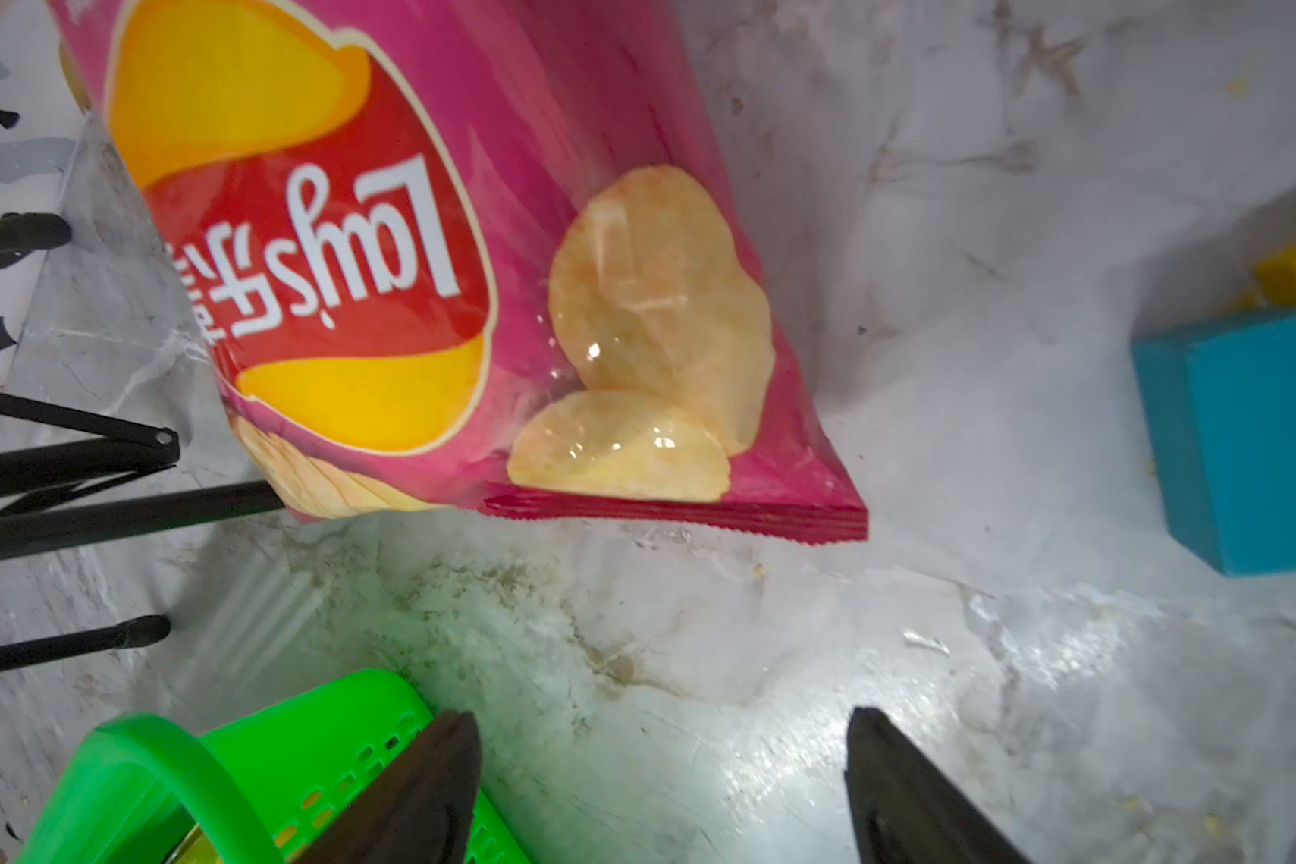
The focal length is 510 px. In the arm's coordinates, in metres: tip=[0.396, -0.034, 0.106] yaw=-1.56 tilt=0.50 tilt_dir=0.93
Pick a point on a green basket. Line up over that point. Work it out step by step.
Green basket: pixel (271, 774)
Where the gripper would land: (767, 559)
Gap right in the image ≈ -0.168 m
Gap up in the image ≈ -0.080 m
Image right, in the arm's axes = (cos(yaw), sin(yaw)) = (cos(-1.56), sin(-1.56)) = (0.011, -1.000)
Image up, in the arm's axes = (-sin(yaw), cos(yaw)) = (1.000, 0.011)
Move = gap right × image right + gap up × image up = -0.168 × (0.011, -1.000) + (-0.080) × (1.000, 0.011) = (-0.082, 0.167) m
New position = tip + move = (0.396, -0.034) + (-0.082, 0.167) = (0.314, 0.133) m
Distance to move = √((-0.082)² + 0.167²) = 0.186 m
Lined up already (within 0.02 m)? 0.186 ≥ 0.02, so no
